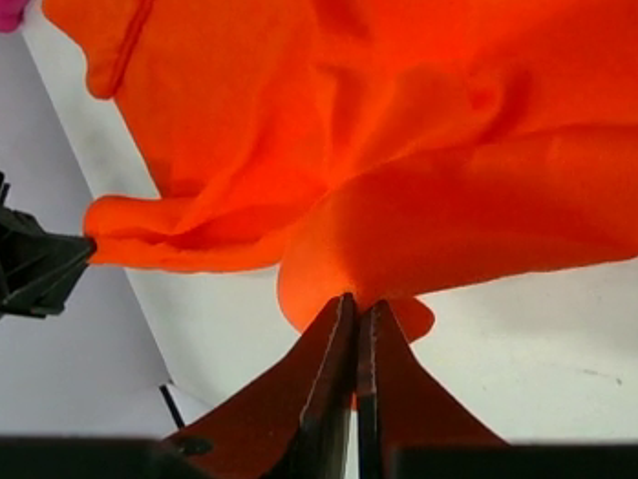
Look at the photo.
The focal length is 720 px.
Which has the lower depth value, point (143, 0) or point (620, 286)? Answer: point (620, 286)
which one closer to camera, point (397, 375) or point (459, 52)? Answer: point (397, 375)
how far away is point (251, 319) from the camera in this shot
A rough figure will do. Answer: 60 cm
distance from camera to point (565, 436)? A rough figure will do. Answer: 31 cm
